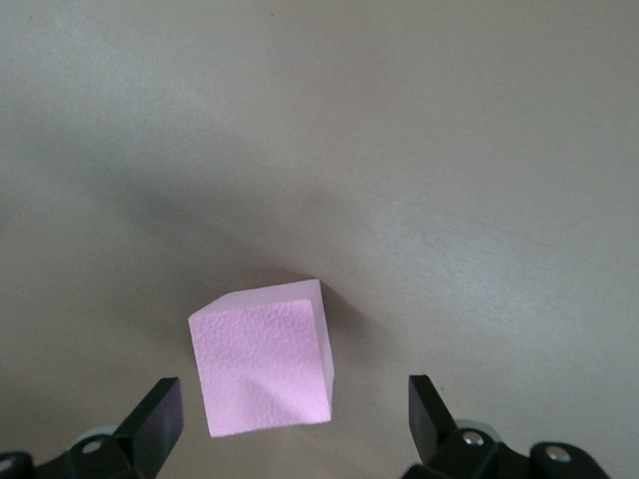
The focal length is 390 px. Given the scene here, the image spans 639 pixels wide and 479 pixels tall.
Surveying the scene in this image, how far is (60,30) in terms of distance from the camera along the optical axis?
23.3 cm

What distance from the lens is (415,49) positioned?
0.224 meters

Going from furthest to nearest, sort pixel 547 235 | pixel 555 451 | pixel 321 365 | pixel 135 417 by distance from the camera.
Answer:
pixel 547 235 → pixel 321 365 → pixel 135 417 → pixel 555 451

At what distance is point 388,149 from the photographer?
228 millimetres

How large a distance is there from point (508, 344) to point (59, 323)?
281 millimetres

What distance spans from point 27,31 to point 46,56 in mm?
18

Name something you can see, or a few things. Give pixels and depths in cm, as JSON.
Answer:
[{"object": "pink block", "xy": [265, 370], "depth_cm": 17.3}]

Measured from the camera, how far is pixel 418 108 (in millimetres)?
226

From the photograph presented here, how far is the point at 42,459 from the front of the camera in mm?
250

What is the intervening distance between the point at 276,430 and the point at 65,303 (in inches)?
6.14

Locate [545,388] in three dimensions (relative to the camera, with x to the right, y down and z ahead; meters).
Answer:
(0.135, 0.090, 0.232)

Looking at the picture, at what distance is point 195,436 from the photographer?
24.4 centimetres

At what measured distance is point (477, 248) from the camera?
0.751 feet

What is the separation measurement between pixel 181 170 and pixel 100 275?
0.085 meters

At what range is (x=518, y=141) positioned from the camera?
22.4 cm

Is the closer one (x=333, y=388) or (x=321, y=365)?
(x=321, y=365)

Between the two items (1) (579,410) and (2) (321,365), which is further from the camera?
(1) (579,410)

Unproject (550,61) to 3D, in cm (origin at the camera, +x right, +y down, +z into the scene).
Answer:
(13.2, -10.4, 22.1)
